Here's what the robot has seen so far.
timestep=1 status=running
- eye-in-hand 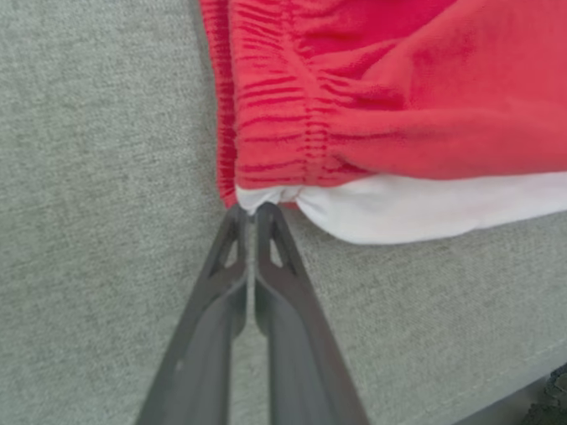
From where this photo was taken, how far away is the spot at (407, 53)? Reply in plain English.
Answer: The spot at (407, 53) sits about 121 mm away.
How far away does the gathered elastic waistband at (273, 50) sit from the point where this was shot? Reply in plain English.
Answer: The gathered elastic waistband at (273, 50) sits about 110 mm away.
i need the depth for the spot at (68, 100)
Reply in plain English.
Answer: 98 mm from the camera.
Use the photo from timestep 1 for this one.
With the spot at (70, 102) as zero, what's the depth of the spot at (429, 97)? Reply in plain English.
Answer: The gap is 29 mm.
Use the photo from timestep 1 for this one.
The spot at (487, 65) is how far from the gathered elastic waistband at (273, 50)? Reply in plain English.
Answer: Close to 75 mm.
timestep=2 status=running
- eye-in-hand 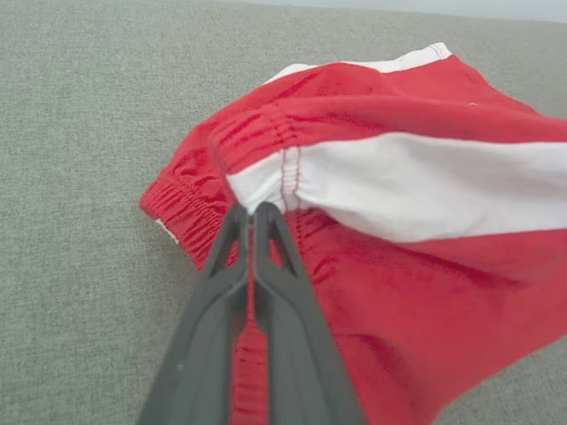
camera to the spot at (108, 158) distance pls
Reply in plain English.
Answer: I'd say 201 mm.
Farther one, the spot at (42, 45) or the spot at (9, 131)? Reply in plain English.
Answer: Farther: the spot at (42, 45)
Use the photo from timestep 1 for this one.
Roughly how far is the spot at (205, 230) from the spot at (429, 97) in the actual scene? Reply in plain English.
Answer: Straight line: 79 mm.
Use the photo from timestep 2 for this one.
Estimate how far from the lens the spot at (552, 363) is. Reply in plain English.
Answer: 219 mm from the camera.
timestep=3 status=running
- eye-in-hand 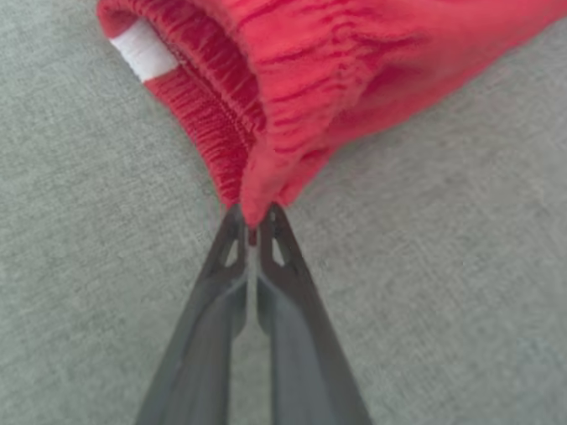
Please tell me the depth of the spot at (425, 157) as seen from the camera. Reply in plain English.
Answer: Around 130 mm.
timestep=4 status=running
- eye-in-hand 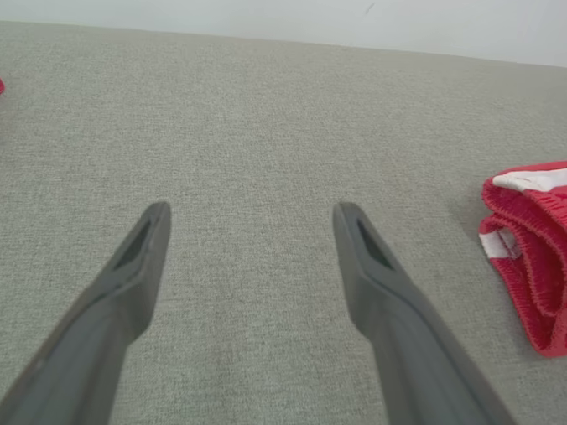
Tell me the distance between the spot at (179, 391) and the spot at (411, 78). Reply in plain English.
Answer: The distance is about 365 mm.
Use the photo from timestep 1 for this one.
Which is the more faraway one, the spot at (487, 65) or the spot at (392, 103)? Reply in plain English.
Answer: That would be the spot at (487, 65).
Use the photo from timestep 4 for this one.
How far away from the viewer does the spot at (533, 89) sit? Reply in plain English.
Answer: The spot at (533, 89) sits about 472 mm away.
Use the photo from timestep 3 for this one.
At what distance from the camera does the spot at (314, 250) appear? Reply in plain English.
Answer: Estimated at 116 mm.
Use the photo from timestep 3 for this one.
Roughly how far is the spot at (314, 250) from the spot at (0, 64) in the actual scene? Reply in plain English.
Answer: About 119 mm.
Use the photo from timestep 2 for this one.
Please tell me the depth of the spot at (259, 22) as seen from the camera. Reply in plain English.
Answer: 313 mm.
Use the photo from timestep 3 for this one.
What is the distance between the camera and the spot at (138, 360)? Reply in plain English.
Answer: Depth: 103 mm.
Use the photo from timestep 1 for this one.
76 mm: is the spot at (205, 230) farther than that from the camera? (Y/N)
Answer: Y
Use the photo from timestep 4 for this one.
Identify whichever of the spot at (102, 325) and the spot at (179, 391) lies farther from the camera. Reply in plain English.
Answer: The spot at (179, 391), by depth.
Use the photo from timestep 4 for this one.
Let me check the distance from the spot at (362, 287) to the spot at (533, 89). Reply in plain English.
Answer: Roughly 494 mm in a straight line.
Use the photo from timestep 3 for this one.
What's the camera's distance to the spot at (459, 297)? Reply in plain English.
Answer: It's roughly 120 mm from the lens.
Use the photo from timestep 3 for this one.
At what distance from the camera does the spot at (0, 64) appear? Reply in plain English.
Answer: It's about 124 mm away.
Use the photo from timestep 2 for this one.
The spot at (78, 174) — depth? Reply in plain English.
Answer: About 193 mm.
